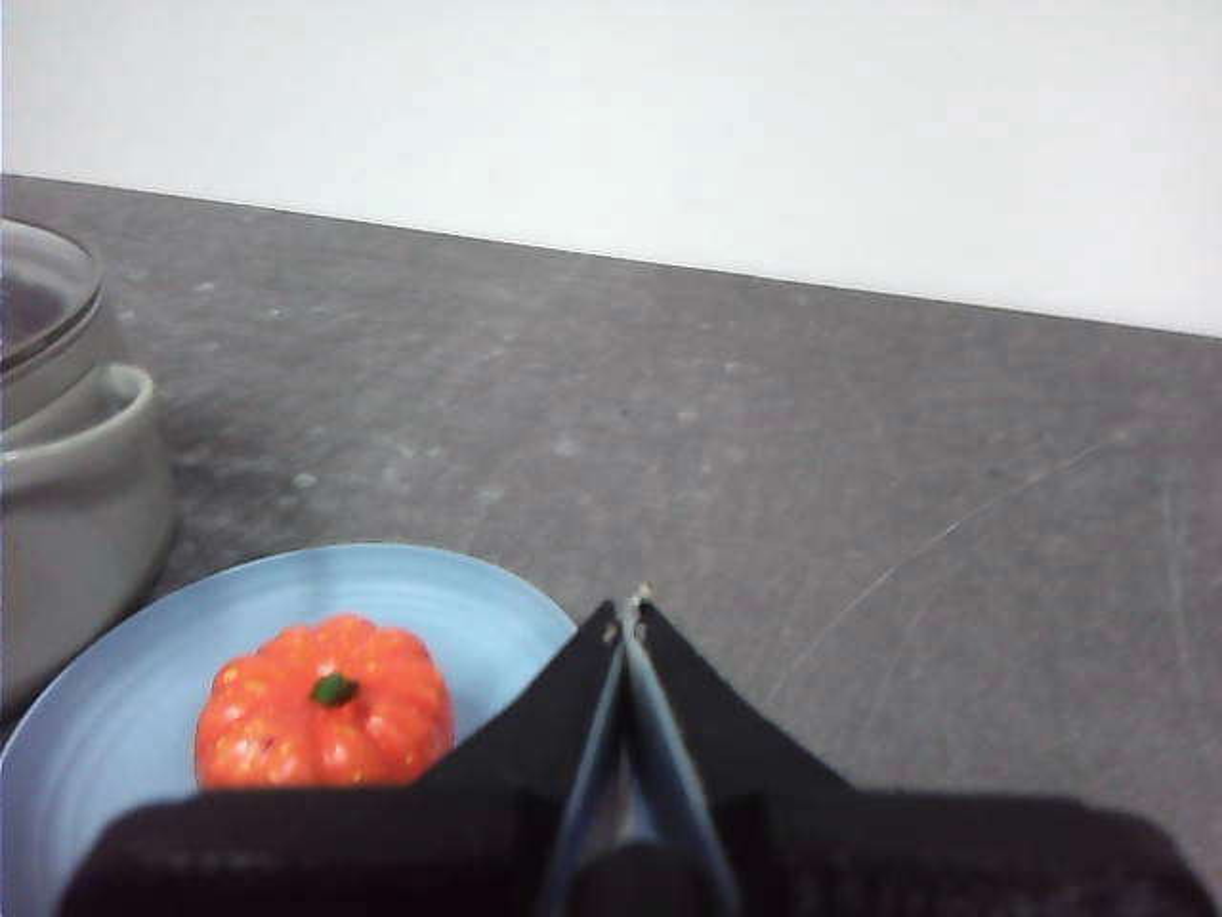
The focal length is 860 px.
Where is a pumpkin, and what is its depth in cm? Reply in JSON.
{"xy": [327, 725], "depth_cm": 26.1}
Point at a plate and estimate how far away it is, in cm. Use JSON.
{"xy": [115, 707], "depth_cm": 32.2}
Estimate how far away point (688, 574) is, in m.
0.416
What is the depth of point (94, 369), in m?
0.311
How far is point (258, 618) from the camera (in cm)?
36.4
